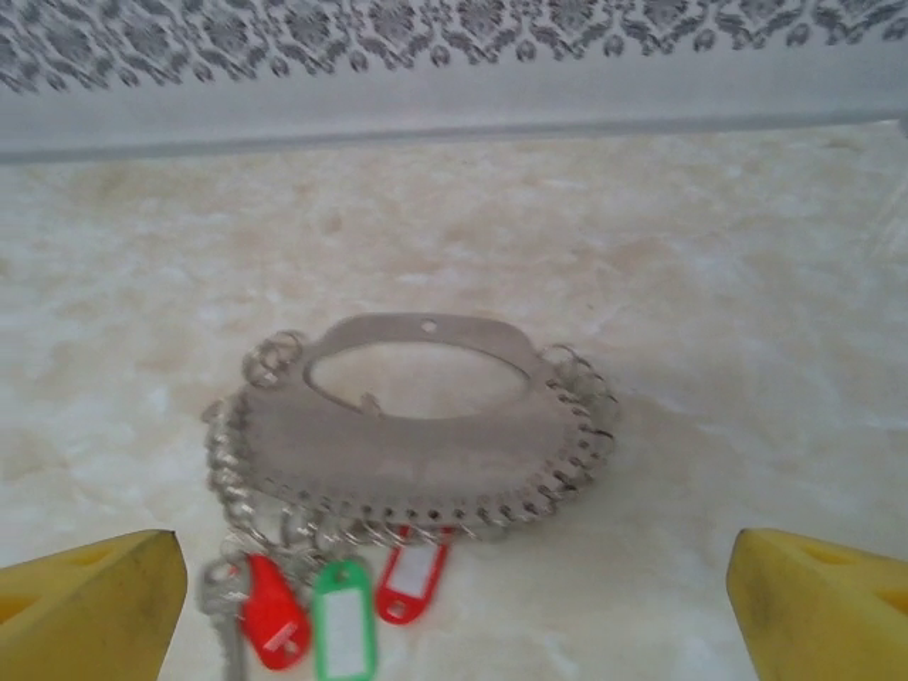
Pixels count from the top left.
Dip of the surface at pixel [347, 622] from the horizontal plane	4 degrees
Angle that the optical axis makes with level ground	53 degrees
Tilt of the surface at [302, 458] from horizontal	1 degree
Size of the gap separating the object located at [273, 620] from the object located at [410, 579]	0.03 m
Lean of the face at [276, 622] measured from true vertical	83 degrees
